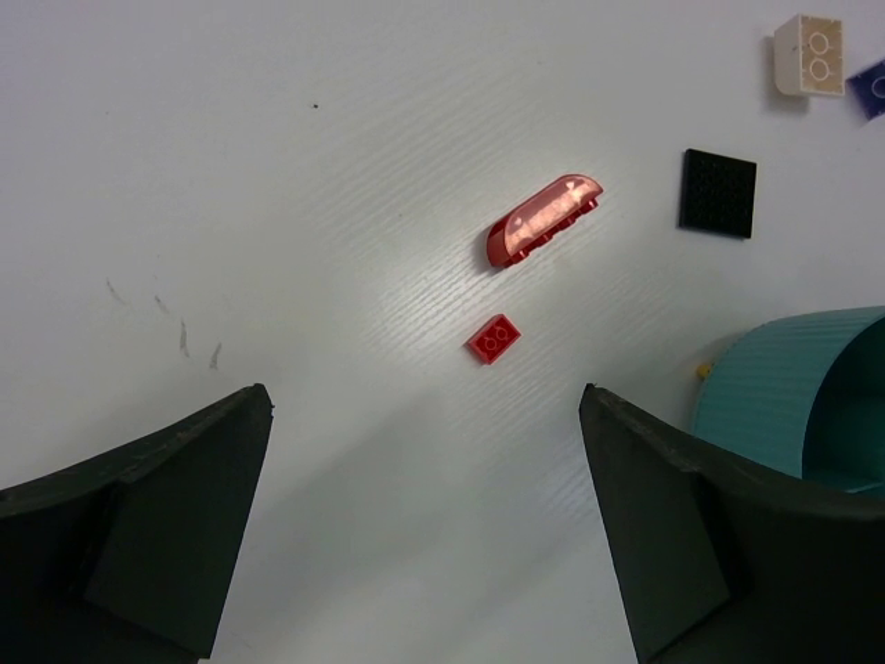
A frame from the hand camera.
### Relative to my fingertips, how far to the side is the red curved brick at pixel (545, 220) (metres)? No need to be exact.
Approximately 0.06 metres right.

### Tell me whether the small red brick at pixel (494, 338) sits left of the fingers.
No.

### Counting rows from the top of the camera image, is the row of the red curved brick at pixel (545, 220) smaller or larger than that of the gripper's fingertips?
The row number is smaller for the red curved brick at pixel (545, 220).

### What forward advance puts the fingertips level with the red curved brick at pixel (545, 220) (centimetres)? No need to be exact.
Close to 14 centimetres.

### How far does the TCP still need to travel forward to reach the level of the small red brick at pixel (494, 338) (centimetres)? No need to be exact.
The small red brick at pixel (494, 338) is 10 centimetres ahead.

